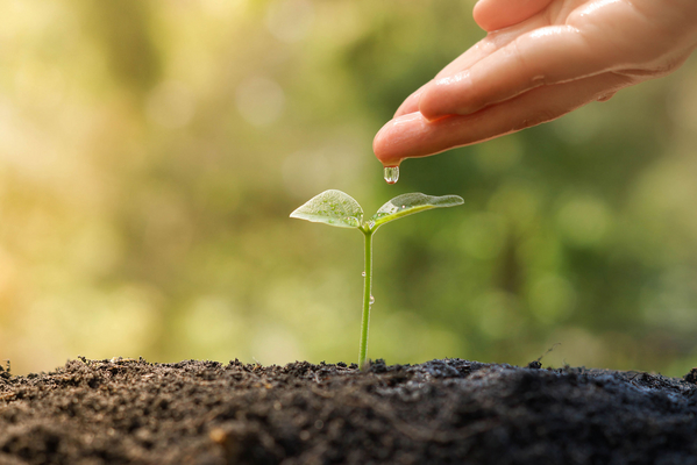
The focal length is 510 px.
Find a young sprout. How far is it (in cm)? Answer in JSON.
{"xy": [354, 217], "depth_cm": 15.1}
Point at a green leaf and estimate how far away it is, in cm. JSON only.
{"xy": [411, 207], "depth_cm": 14.4}
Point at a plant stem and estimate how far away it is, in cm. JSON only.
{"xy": [365, 298], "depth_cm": 15.0}
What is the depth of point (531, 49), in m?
0.150
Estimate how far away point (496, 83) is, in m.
0.153
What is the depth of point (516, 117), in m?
0.173
